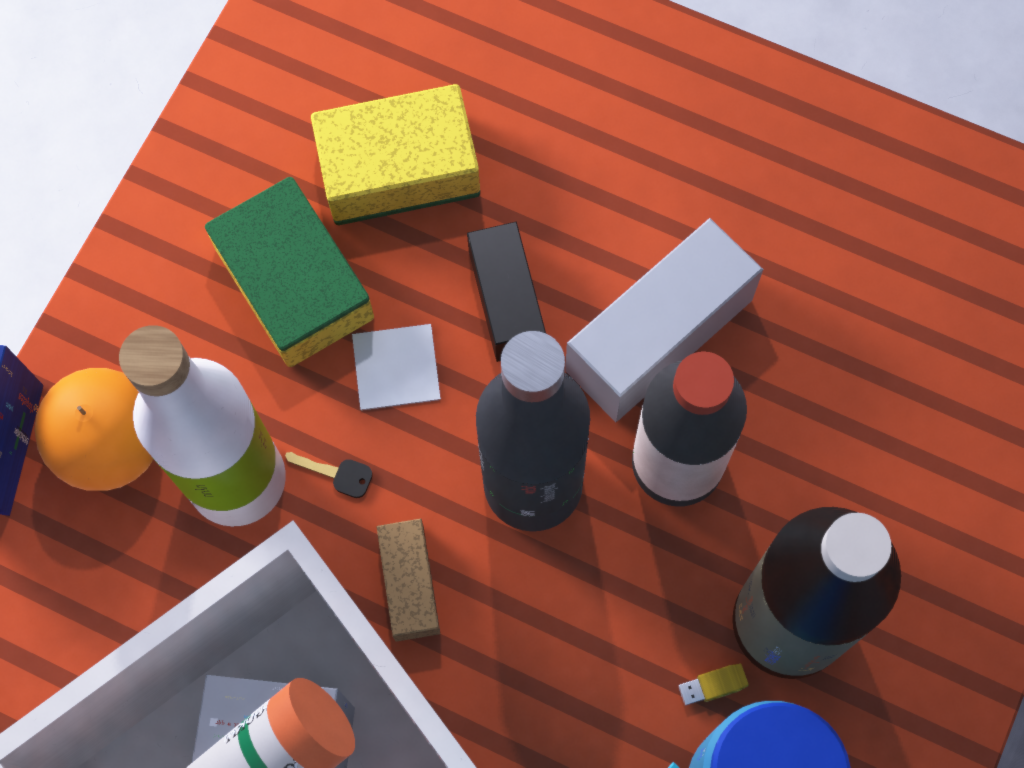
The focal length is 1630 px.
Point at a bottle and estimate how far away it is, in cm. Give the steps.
Position in the image: (202, 429)
Opposite edges: (155, 460), (242, 387)
Size in the image = √((242 - 155)² + (460 - 387)²) = 114 px
True size ≈ 5.9 cm
Depth = focal length · true size / size in the image = 1630 · 5.9 / 114 = 84.4 cm
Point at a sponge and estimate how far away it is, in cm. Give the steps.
Position in the image: (396, 154)
Opposite edges: (321, 170), (471, 140)
Size in the image = √((471 - 321)² + (170 - 140)²) = 153 px
True size ≈ 9.4 cm
Depth = focal length · true size / size in the image = 1630 · 9.4 / 153 = 100.1 cm
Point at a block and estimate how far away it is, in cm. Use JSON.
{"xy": [662, 318], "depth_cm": 95.8}
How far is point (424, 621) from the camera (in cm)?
93.8
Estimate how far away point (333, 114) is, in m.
1.02
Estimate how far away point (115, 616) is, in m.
0.96
